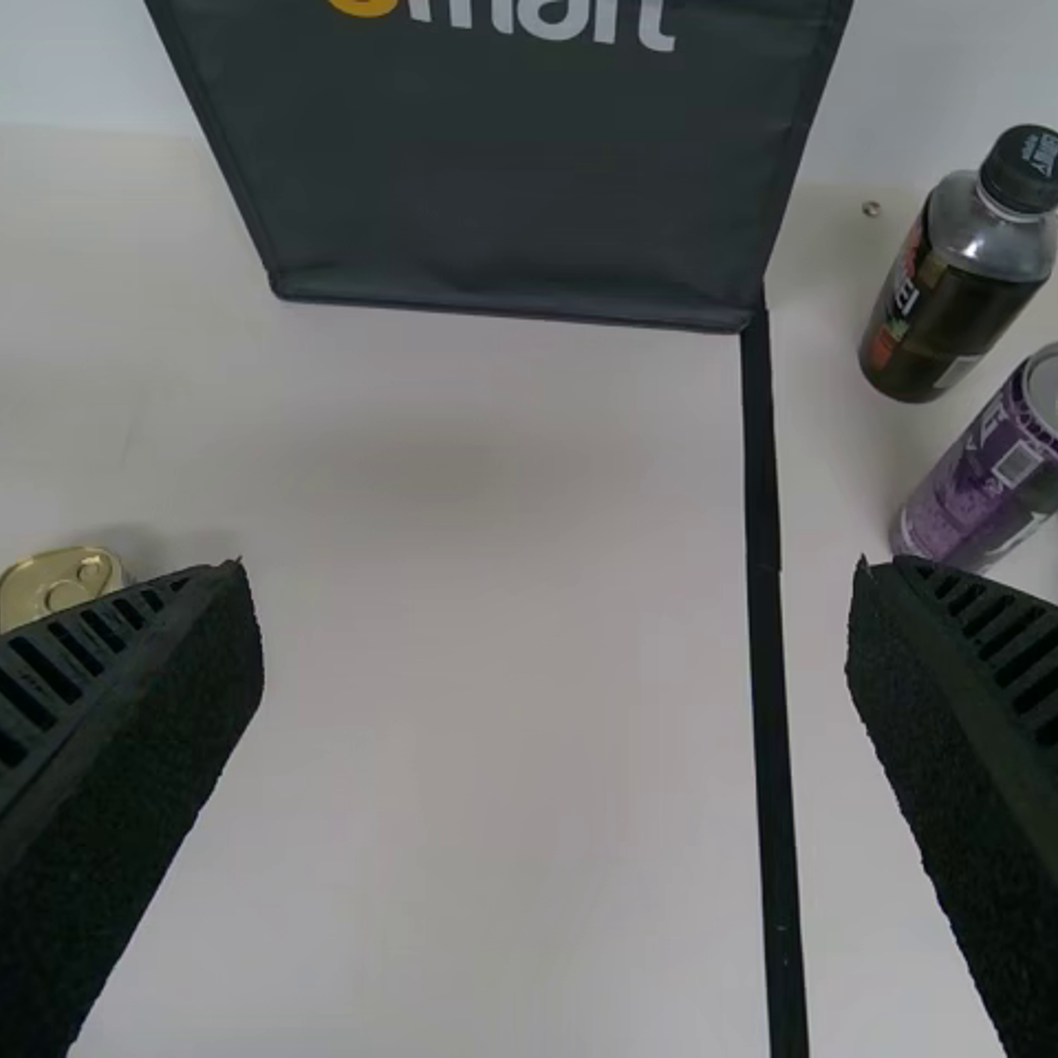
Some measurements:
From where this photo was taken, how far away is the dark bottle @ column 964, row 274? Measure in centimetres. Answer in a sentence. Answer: The dark bottle @ column 964, row 274 has a depth from the camera of 43.0 centimetres.
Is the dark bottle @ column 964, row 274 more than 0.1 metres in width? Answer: Nope
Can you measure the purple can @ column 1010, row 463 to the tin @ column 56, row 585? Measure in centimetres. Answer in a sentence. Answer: A straight line from the purple can @ column 1010, row 463 to the tin @ column 56, row 585 would be 43.2 centimetres long.
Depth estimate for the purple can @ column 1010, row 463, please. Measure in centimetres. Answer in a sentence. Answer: The z-distance from the camera to the purple can @ column 1010, row 463 is 36.9 centimetres.
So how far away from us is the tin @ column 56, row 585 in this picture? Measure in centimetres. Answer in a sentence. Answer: The tin @ column 56, row 585 appears at a camera distance of 39.7 centimetres.
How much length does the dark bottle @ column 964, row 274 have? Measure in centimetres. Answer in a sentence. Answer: In real life, the dark bottle @ column 964, row 274 is about 16.3 centimetres long.
